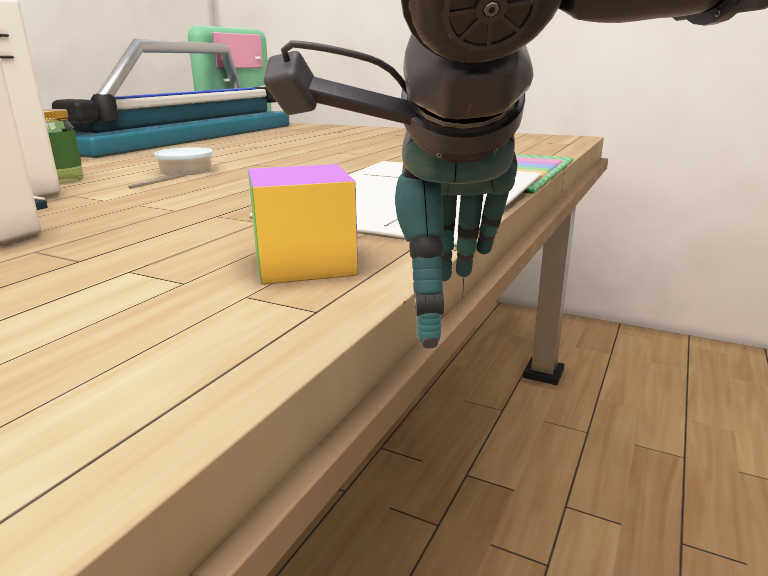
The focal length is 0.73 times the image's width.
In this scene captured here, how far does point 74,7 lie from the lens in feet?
6.651

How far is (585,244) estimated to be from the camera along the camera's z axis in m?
2.181

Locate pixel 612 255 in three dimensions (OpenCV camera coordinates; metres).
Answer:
(0.862, -0.123, 2.148)

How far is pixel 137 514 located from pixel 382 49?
228.0 centimetres

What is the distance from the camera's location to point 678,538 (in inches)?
48.16

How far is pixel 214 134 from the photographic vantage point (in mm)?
1669

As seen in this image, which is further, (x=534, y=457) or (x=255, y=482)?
(x=534, y=457)

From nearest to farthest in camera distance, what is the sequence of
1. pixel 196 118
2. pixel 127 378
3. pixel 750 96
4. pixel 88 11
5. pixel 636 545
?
pixel 127 378
pixel 636 545
pixel 196 118
pixel 750 96
pixel 88 11

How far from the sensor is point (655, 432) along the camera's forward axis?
1.571 m

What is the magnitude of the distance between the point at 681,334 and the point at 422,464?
4.088ft

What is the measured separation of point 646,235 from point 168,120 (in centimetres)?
165.0

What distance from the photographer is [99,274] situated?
23.85 inches

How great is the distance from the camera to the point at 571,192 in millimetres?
1234

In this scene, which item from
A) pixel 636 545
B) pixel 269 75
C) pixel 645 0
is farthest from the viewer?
pixel 636 545

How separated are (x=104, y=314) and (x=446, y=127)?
373mm

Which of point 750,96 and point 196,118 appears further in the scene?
point 750,96

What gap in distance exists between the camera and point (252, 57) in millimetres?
2013

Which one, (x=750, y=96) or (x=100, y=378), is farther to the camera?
(x=750, y=96)

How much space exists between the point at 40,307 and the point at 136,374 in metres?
0.185

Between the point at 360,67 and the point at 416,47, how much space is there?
2230 millimetres

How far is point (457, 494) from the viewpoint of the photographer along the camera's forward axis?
1.353 metres

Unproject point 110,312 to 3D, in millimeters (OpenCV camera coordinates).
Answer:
(-246, 22, 513)

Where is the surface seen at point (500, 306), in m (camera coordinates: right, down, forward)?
(0.488, 0.077, 2.384)
